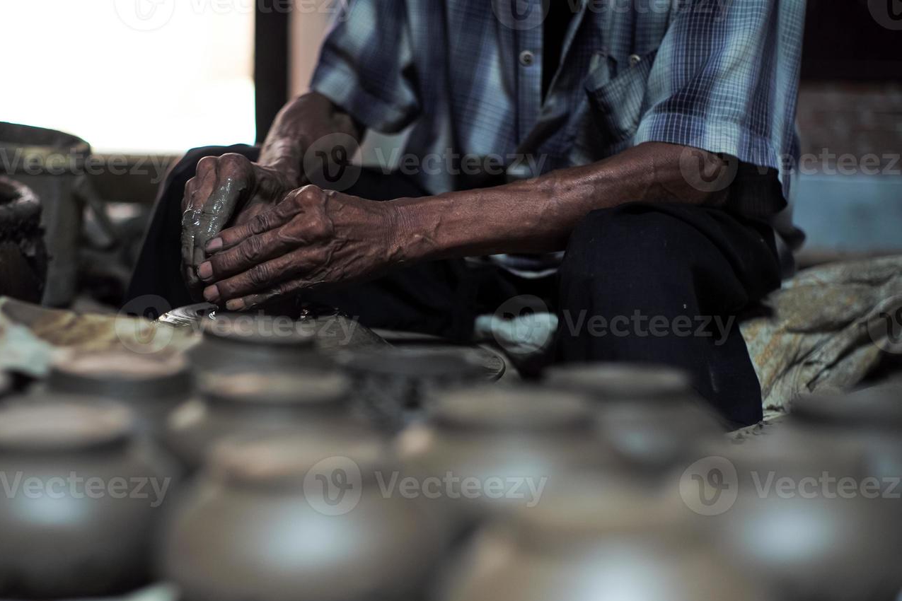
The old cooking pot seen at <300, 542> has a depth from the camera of 87 centimetres.
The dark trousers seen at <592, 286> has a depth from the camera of 143 centimetres.
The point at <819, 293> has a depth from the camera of 182 centimetres.
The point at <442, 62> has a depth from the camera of 185 centimetres.
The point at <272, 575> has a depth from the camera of 87 centimetres.
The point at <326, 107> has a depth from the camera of 185 centimetres.
